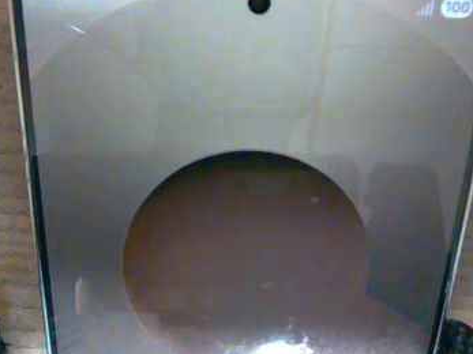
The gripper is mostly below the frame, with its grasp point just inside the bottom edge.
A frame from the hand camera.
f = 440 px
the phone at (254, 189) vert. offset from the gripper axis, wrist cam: Up 3.8 centimetres.
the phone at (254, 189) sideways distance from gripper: Right 0.8 centimetres.
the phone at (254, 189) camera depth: 7.8 centimetres.
